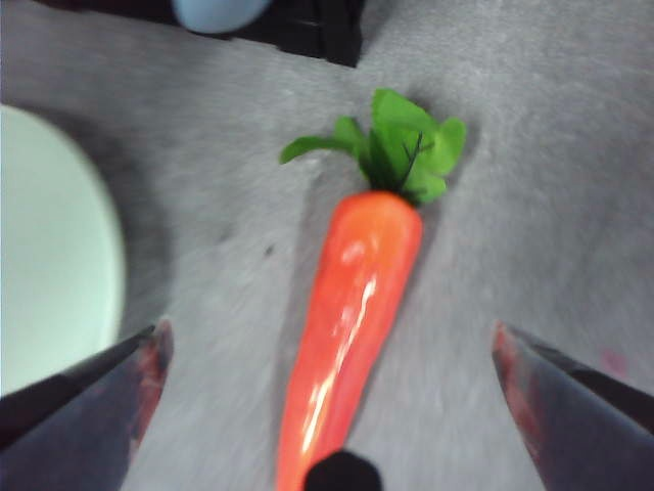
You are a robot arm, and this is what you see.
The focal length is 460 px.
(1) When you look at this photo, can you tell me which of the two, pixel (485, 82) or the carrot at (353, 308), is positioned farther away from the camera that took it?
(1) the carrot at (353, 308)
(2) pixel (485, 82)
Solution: 2
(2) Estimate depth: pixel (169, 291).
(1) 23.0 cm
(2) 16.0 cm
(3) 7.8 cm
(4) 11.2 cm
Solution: 1
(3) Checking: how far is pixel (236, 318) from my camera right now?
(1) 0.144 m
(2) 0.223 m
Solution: 2
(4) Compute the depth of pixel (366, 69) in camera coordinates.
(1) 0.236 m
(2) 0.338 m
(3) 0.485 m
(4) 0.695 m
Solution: 1
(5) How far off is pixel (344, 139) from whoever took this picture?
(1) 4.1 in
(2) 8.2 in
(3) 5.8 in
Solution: 2
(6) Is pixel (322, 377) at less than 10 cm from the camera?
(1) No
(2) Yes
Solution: 1
